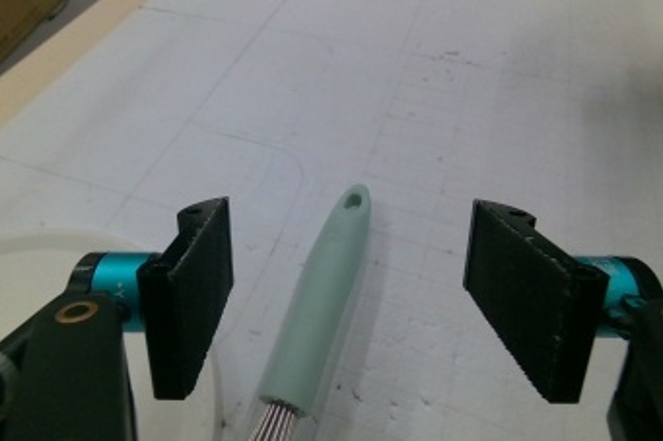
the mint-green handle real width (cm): 2.3
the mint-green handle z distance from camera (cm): 16.4
